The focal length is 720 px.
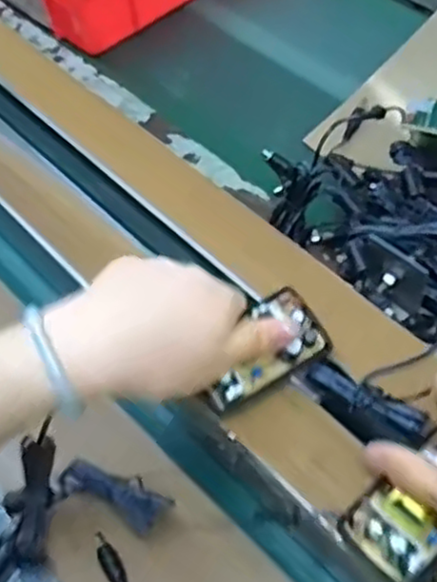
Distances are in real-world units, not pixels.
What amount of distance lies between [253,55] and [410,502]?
0.500 meters

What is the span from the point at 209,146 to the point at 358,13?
278 mm

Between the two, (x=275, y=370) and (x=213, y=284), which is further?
(x=275, y=370)

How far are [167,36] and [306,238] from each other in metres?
0.323

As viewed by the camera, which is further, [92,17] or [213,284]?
[92,17]

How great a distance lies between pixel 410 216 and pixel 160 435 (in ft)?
0.805

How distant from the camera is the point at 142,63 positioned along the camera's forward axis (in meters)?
0.732

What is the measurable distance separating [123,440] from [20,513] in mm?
224

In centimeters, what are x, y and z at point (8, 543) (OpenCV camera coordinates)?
(-11.7, 14.1, 40.4)

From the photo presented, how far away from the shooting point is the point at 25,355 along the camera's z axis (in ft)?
1.107

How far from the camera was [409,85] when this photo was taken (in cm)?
64.8

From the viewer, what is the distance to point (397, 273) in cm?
49.5

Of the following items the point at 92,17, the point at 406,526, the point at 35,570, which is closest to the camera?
the point at 406,526

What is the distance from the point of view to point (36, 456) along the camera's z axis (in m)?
0.419

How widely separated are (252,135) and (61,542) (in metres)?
0.369

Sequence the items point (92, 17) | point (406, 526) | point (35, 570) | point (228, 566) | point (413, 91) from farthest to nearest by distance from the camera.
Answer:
point (92, 17), point (413, 91), point (228, 566), point (35, 570), point (406, 526)

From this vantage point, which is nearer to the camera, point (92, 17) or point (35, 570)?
point (35, 570)

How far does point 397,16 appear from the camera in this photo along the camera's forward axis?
2.566 ft

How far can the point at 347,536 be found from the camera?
1.186ft

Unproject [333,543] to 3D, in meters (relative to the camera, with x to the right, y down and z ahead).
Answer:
(0.058, 0.127, 0.362)

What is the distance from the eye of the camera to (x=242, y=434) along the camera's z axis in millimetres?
414

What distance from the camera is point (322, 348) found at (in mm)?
430

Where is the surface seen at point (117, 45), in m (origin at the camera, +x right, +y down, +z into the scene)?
(-0.104, -0.254, 0.751)
